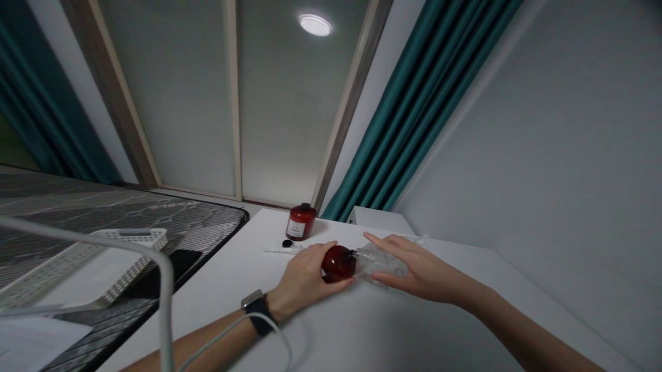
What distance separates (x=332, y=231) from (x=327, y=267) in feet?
0.916

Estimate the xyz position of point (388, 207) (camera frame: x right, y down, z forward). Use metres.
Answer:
(0.503, 0.219, 1.405)

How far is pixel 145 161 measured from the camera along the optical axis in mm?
1629

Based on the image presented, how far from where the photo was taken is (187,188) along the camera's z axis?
1747 millimetres

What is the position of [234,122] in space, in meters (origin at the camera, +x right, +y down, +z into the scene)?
(-0.736, -0.679, 1.251)

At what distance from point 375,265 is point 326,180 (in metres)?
1.184

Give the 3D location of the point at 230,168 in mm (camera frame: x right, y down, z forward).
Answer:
(-952, -257, 1539)

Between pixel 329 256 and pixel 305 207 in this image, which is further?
pixel 305 207

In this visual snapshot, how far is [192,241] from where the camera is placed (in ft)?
2.043

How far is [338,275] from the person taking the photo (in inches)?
11.19

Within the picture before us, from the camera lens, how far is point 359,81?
37.69 inches

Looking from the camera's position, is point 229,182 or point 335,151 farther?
point 229,182

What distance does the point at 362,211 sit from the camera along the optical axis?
50.73 inches

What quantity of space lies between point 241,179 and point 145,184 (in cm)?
109.5

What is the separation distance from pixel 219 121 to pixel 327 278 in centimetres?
161.6

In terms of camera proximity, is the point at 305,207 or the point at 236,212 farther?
the point at 236,212

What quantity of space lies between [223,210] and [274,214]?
16.45 inches

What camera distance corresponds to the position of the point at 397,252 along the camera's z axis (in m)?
0.252

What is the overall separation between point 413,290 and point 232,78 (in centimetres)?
162.0

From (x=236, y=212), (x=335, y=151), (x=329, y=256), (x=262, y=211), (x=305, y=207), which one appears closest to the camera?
(x=329, y=256)

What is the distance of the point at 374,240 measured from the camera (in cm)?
27.8

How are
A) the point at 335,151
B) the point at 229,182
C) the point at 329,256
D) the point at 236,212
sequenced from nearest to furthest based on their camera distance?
the point at 329,256
the point at 236,212
the point at 335,151
the point at 229,182

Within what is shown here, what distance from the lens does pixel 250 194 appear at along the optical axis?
5.970 feet
